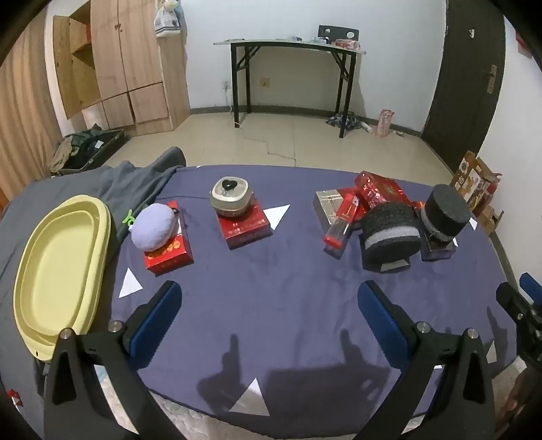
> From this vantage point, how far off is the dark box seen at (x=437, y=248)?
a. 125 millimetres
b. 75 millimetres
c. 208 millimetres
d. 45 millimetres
c
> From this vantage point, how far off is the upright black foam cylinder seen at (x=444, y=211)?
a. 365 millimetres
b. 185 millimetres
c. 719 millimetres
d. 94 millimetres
b
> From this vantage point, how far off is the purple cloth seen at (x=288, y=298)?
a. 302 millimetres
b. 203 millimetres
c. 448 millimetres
b
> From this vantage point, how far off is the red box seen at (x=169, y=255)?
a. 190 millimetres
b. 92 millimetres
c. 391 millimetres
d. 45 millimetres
a
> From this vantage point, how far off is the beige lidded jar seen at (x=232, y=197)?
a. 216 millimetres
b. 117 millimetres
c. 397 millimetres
a
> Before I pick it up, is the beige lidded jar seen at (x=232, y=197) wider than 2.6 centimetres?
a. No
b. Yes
b
